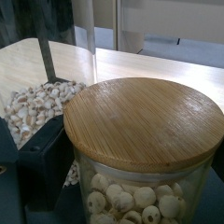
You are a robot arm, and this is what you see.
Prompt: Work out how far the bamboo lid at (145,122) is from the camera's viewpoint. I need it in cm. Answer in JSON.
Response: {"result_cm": 7.9}

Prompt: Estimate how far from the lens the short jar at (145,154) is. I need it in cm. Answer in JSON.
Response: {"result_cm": 6.5}

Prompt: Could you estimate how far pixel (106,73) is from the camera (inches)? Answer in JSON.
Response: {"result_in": 15.5}

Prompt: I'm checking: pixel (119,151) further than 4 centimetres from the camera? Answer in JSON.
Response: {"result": true}

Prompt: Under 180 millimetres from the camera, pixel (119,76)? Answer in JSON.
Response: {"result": false}

